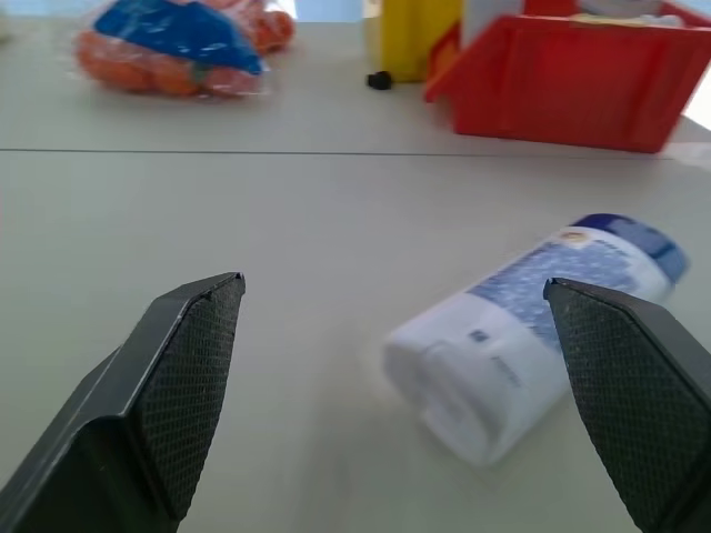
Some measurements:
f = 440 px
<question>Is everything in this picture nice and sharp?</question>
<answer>No, the items on the table look soft and blurry, especially those toward the back.</answer>
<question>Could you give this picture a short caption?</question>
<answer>A black two-fingered gripper reaches toward a white and blue cylindrical package lying on a pale table.</answer>
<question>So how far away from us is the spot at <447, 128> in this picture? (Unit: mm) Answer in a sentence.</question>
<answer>Measured from the camera, the spot at <447, 128> is 325 mm away.</answer>
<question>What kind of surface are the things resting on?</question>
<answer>A smooth, pale grey-white tabletop</answer>
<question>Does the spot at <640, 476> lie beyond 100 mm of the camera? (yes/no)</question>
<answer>No.</answer>
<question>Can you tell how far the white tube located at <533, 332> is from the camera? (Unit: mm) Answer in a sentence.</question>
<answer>The camera's distance to the white tube located at <533, 332> comes out to 130 mm.</answer>
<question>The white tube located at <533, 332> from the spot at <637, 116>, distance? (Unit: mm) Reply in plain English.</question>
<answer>Straight-line distance, the white tube located at <533, 332> to the spot at <637, 116>: 248 mm.</answer>
